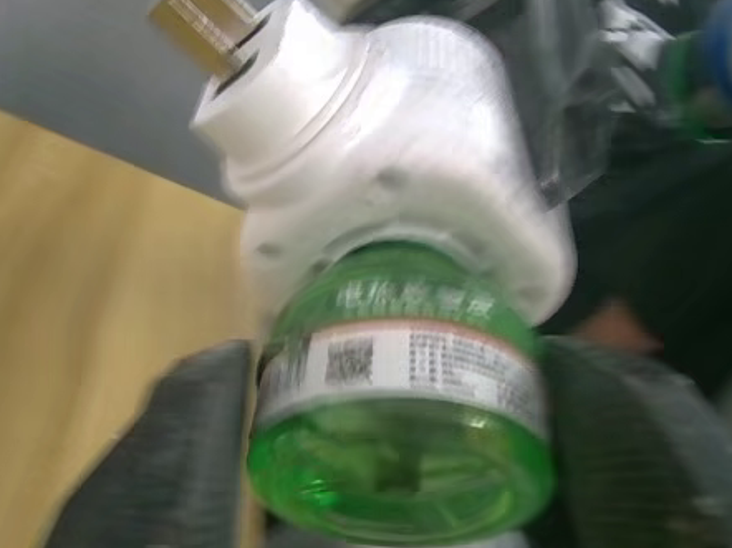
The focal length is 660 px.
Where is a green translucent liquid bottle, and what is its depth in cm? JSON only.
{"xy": [366, 351], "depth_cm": 7.9}
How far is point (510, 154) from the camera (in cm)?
10.6
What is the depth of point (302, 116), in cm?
10.0
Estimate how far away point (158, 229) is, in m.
0.460
